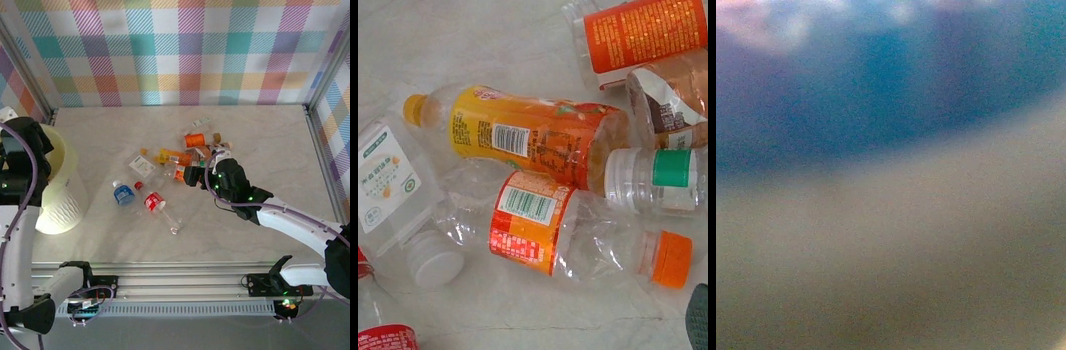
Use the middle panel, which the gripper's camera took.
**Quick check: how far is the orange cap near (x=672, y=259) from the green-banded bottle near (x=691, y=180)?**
4.4 cm

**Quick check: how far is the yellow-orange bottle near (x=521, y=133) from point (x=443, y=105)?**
8.5 cm

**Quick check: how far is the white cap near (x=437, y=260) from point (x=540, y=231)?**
8.6 cm

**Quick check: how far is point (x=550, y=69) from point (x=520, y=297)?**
20.6 cm

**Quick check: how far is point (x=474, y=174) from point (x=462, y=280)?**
9.3 cm

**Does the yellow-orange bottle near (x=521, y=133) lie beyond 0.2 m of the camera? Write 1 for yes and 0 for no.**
1

